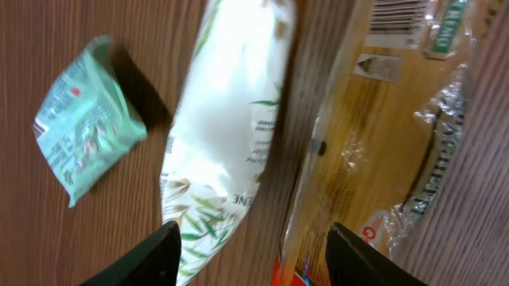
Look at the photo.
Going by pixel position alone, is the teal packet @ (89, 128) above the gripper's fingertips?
Yes.
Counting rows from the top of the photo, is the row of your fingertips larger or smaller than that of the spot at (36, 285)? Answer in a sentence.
The row number is smaller for the fingertips.
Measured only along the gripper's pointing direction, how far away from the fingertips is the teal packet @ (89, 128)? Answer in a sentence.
The approach depth from the fingertips to the teal packet @ (89, 128) is about 11.2 centimetres.
